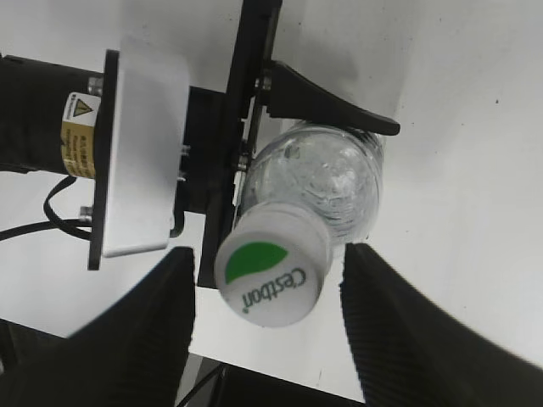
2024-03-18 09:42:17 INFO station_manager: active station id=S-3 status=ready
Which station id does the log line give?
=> The station id is S-3.
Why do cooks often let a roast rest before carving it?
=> Resting helps the meat keep more of its juices when it is cut.
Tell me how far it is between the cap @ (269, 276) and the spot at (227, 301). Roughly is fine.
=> 17 mm.
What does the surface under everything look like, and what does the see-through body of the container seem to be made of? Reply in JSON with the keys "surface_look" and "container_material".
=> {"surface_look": "plain and pale grey", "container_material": "clear plastic"}
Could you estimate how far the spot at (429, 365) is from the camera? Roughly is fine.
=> 65 mm.
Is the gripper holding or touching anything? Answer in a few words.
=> Yes, a clear bottle.
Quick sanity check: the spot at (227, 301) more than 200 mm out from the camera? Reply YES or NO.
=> NO.
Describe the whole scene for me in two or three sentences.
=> A camera looks down past dark, blurry gripper tips at a pale surface. In the middle is a clear bottle with a white top marked with a green shape and lettering, next to black mechanical parts. On the left there is a silvery plate, a yellow warning label and some black cables.
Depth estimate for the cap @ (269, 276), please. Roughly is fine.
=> 122 mm.
